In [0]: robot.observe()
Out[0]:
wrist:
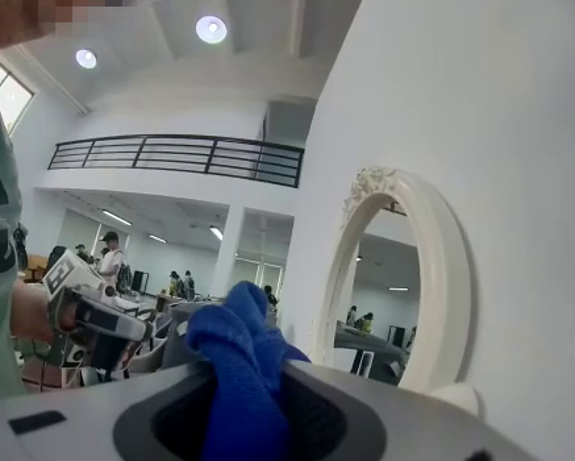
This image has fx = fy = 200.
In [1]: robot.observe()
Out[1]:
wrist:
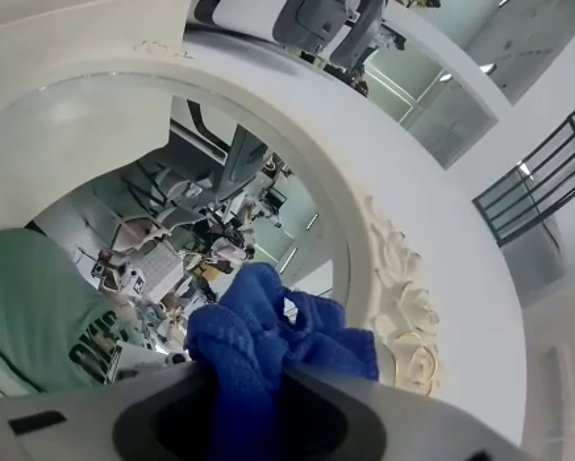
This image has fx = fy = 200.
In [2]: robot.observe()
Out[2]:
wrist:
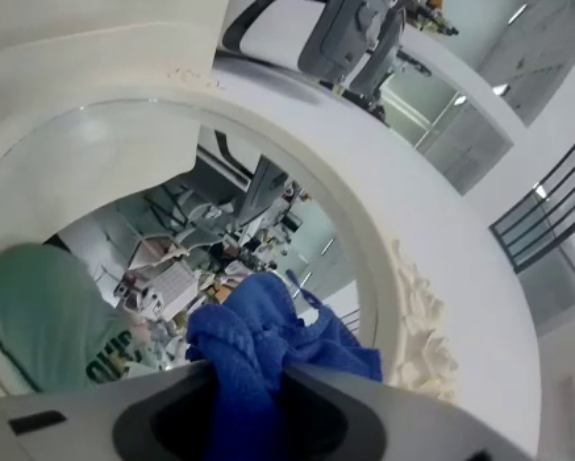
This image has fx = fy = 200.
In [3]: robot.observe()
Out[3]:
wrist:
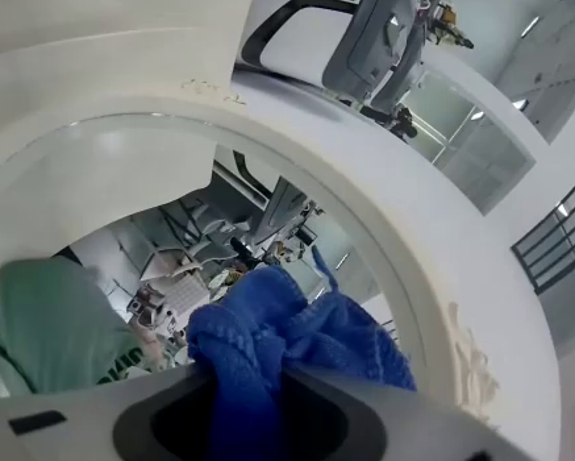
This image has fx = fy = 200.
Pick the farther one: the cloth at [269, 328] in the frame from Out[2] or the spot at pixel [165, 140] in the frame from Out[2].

the spot at pixel [165, 140] in the frame from Out[2]

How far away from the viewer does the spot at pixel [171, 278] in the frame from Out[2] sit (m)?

~2.41m

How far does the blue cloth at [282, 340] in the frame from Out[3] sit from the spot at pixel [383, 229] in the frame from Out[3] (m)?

~0.20m

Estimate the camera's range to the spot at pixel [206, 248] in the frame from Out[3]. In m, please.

~1.89m

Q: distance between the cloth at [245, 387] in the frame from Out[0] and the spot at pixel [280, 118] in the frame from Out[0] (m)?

~4.62m

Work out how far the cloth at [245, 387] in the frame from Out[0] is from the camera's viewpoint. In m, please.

~0.07m

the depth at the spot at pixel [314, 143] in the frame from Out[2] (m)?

~0.35m

